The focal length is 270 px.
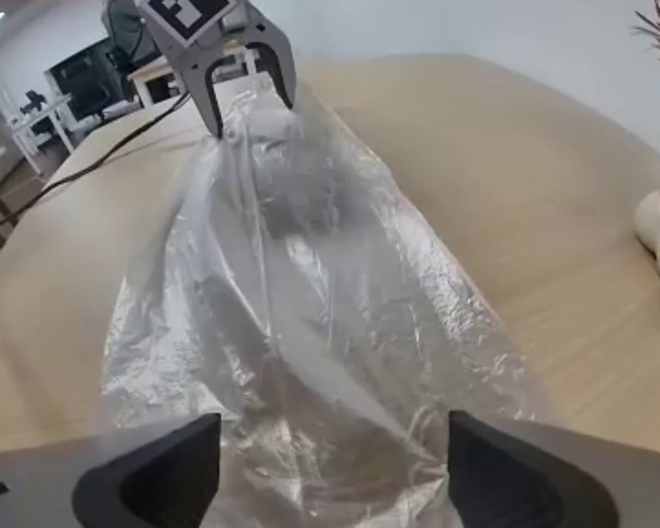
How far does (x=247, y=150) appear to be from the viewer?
27.9 centimetres

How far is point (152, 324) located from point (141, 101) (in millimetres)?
1913

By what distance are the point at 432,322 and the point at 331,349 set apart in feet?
0.18

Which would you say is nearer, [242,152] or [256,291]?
[256,291]

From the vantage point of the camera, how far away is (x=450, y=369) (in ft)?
0.40

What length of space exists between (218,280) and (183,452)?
12.1cm

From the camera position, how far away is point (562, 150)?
0.25 meters

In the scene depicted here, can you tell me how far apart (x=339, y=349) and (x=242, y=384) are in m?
0.05

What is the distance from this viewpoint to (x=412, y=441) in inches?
4.05

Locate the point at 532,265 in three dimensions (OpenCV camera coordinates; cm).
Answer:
(13.3, 0.0, 15.6)

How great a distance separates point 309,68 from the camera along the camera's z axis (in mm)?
544

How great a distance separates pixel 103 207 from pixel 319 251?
0.27m

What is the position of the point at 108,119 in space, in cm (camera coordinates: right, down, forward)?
(-283.4, -187.5, 278.2)

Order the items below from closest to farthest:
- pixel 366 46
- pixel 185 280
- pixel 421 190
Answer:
pixel 185 280 → pixel 421 190 → pixel 366 46

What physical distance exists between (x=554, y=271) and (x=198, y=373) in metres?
0.23

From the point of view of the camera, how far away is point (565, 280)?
14.5cm

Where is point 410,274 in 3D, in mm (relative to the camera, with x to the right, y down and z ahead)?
(47, 6, 156)

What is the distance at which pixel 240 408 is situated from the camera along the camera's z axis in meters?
0.12

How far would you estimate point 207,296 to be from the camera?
6.42 inches

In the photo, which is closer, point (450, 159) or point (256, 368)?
point (256, 368)

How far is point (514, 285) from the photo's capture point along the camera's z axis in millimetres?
148

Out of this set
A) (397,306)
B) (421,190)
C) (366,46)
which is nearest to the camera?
(397,306)

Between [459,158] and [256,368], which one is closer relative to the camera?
[256,368]
